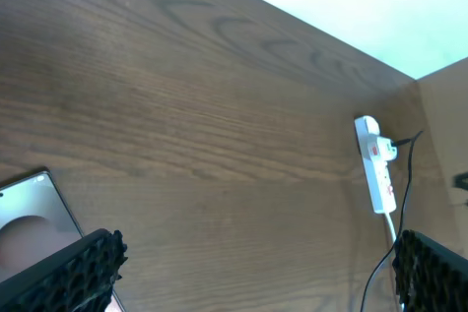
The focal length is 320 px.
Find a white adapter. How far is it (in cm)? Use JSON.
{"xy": [378, 151], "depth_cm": 65.0}
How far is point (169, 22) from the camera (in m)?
0.449
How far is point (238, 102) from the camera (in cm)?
49.3
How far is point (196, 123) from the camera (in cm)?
42.9
